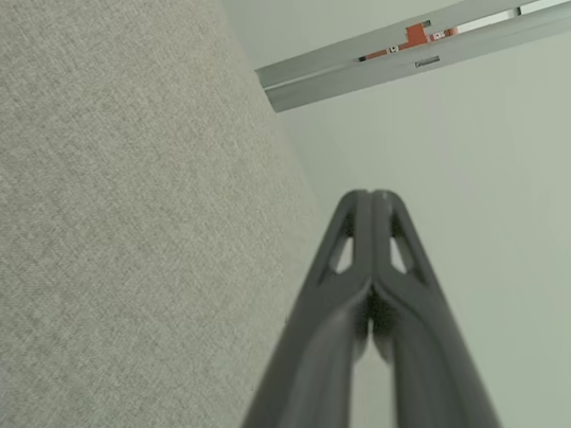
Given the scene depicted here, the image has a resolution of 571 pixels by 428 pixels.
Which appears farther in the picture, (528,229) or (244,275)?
(528,229)

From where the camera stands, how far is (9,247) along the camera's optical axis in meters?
0.19

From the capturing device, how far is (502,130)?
0.74 m

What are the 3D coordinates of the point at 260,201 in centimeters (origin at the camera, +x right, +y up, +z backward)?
(-1.6, 0.9, -35.7)

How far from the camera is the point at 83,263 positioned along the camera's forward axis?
0.709ft

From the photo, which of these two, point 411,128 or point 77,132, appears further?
point 411,128

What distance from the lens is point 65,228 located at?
0.21 metres

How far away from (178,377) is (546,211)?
734mm

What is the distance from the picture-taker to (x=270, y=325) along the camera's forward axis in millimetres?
332

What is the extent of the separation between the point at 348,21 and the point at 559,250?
0.53m

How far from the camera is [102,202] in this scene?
230 millimetres

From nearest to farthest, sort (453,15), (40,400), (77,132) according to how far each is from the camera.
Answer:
1. (40,400)
2. (77,132)
3. (453,15)

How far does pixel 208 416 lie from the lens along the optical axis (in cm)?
26.3

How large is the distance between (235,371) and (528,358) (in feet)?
2.92

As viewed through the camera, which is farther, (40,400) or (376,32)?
(376,32)

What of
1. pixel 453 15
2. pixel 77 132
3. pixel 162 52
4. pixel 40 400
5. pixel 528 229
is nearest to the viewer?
pixel 40 400

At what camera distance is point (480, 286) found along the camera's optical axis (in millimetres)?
918

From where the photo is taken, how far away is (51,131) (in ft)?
0.70

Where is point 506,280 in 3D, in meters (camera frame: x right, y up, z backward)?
(0.398, -0.121, -0.898)

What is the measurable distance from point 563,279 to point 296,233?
683 mm

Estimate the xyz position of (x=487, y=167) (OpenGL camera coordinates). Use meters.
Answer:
(0.320, 0.073, -0.784)

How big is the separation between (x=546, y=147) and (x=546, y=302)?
0.32 metres

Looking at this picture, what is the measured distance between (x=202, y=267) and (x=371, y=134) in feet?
1.86
